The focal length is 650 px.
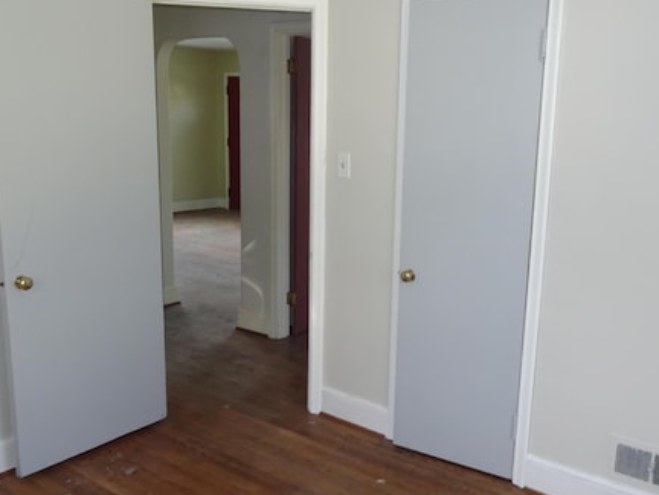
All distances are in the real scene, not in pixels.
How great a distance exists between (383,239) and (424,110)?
65 centimetres

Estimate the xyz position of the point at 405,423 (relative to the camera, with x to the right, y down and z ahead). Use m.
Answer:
(0.37, 0.85, 3.08)

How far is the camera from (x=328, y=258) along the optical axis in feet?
11.0

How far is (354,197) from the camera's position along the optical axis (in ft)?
10.5

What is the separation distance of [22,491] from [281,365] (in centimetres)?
174

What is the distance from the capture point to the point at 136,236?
312cm

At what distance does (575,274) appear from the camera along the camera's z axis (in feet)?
8.22

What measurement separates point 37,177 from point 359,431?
1891 millimetres

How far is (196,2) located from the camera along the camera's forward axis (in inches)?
123

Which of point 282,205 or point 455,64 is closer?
point 455,64

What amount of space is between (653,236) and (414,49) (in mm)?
1281

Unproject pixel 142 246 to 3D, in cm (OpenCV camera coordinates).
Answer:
(-88, 0, 316)

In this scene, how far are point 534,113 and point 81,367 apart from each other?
2241mm

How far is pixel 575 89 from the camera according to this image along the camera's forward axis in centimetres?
243

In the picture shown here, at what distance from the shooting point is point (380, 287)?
3.16 metres

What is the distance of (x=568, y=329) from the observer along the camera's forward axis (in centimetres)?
256

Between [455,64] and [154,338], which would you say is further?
[154,338]

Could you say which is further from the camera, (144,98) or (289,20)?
(289,20)

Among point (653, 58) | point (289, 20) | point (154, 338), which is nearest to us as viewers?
point (653, 58)

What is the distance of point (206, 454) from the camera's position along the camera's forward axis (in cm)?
308

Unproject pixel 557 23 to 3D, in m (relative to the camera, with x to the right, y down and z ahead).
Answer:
(0.88, -0.86, 2.44)

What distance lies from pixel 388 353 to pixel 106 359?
1323 millimetres

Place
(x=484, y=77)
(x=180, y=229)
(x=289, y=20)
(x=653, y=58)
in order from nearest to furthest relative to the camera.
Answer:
1. (x=653, y=58)
2. (x=484, y=77)
3. (x=289, y=20)
4. (x=180, y=229)
